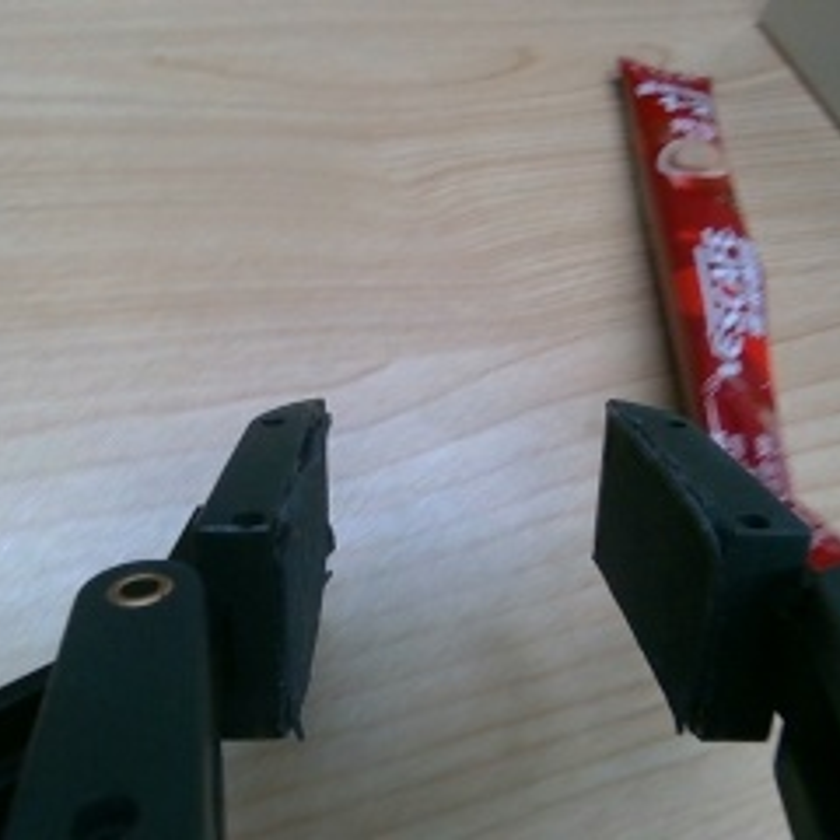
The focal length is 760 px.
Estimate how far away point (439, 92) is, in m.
0.19
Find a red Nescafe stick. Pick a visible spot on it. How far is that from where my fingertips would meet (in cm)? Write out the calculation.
Where the fingertips would meet: pixel (457, 471), depth ≈ 11.4 cm
Red Nescafe stick: pixel (708, 264), depth ≈ 15.1 cm
Ahead = object depth - fingertip depth = 15.1 - 11.4 = 3.7 cm
Right of the fingertips ≈ 5.3 cm
Down from the fingertips ≈ -3.9 cm
Distance = √(ahead² + right² + down²) = √(3.7² + 5.3² + (-3.9)²) = 7.5 cm
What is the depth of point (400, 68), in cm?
19.3
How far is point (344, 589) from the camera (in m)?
0.12
